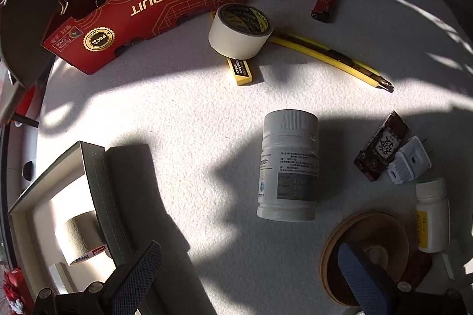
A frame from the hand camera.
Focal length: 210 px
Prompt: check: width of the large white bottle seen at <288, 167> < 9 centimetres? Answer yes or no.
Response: Yes

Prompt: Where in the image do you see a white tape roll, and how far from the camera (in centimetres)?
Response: <239, 30>, 12.6 centimetres

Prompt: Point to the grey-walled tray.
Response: <107, 195>

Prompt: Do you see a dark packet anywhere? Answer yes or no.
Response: Yes

